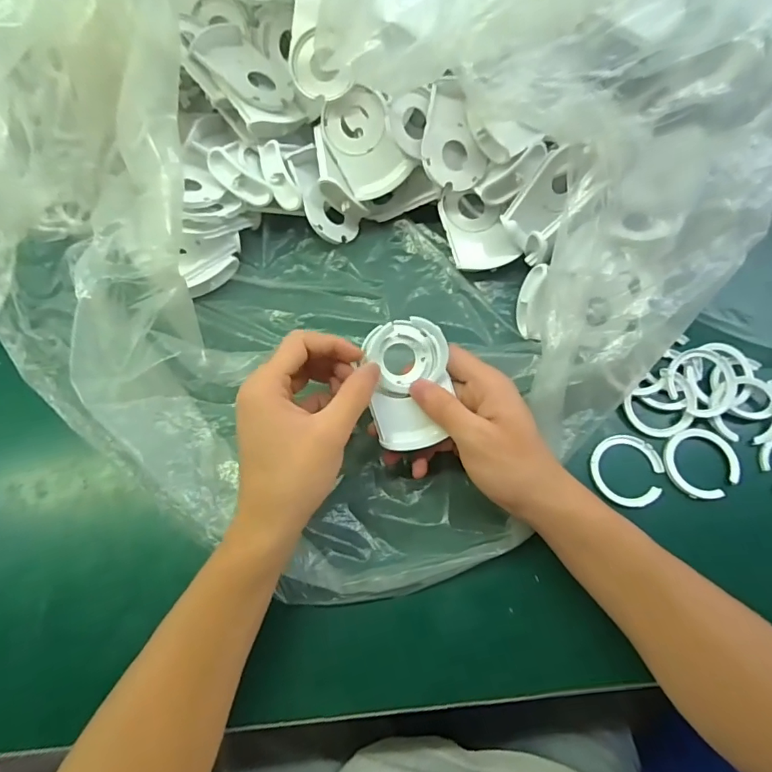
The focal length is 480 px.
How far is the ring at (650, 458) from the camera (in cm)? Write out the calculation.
Edges: (589, 470), (664, 470)
Physical span ≈ 5.5 cm
Apparent span = 664 − 589 = 75 px
Depth = focal length × physical span / apparent span = 480 × 5.5 / 75 = 35.2 cm
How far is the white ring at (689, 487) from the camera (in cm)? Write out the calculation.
Edges: (663, 463), (739, 463)
Physical span ≈ 5.5 cm
Apparent span = 739 − 663 = 76 px
Depth = focal length × physical span / apparent span = 480 × 5.5 / 76 = 34.7 cm
